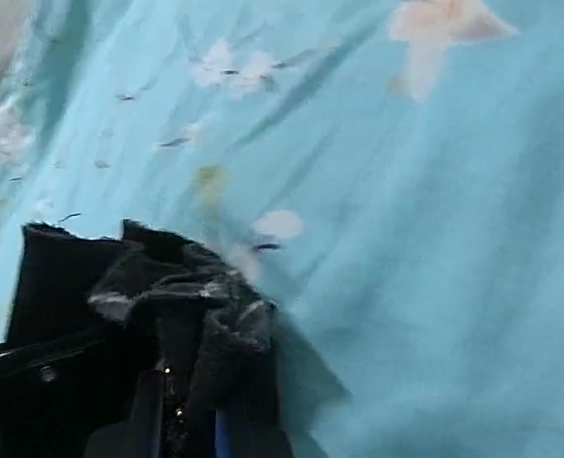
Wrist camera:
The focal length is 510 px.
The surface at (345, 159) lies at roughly 15 cm from the camera.
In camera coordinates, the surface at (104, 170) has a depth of 29 cm.
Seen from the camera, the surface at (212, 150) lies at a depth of 21 cm.
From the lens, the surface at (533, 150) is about 10 cm away.
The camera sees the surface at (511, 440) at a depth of 8 cm.
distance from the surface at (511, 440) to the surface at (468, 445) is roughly 1 cm
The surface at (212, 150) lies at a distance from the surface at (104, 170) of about 11 cm.
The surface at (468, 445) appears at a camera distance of 8 cm.
